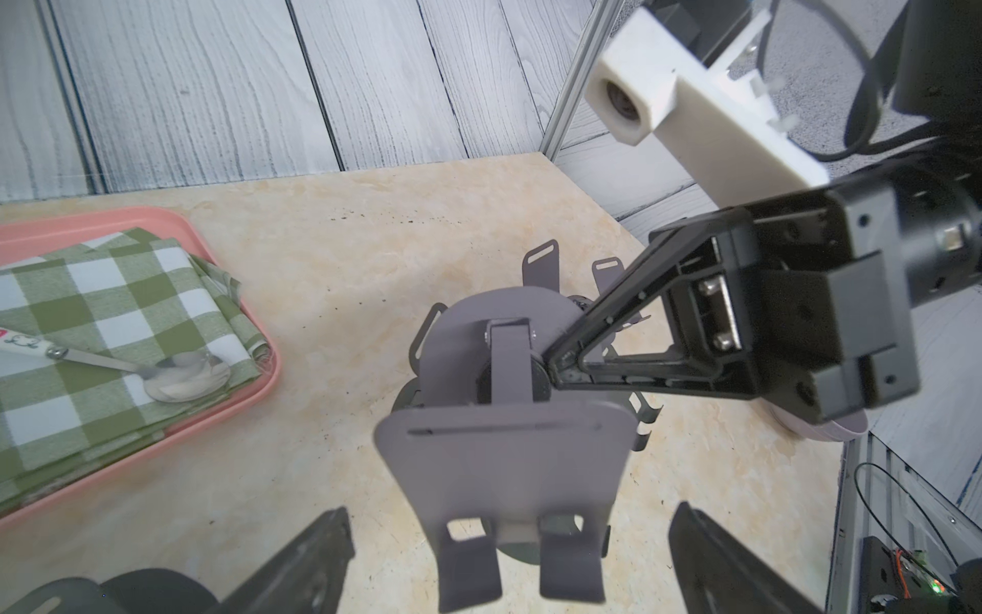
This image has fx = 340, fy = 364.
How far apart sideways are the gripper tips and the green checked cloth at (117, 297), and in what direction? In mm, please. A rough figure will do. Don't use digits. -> Left by two hundred eighty-two millimetres.
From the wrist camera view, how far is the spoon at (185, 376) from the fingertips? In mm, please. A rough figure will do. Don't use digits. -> Two hundred sixty millimetres.
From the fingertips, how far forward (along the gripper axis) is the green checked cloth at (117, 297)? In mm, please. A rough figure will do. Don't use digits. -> One hundred seventy-one millimetres.
